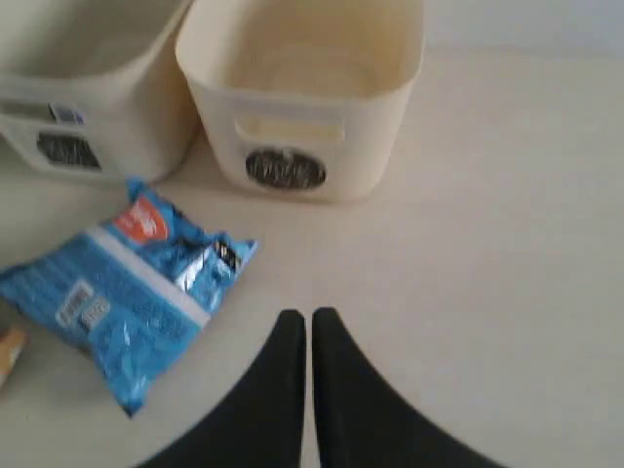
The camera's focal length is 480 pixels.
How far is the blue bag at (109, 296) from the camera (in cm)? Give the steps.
True span ≈ 12.6 cm
Edge pixels: (68, 342), (184, 216)
Span in the image = sqrt((184 - 68)^2 + (342 - 216)^2) = 171 px
Depth = focal length * true span / span in the image = 480 * 12.6 / 171 = 35.4 cm
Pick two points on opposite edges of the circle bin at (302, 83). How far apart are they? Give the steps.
True span ≈ 15.2 cm
Edge pixels: (195, 100), (408, 100)
Span in the image = 408 - 195 = 213 px
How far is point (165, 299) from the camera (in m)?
0.324
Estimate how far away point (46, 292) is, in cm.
34.4
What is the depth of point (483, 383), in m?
0.350
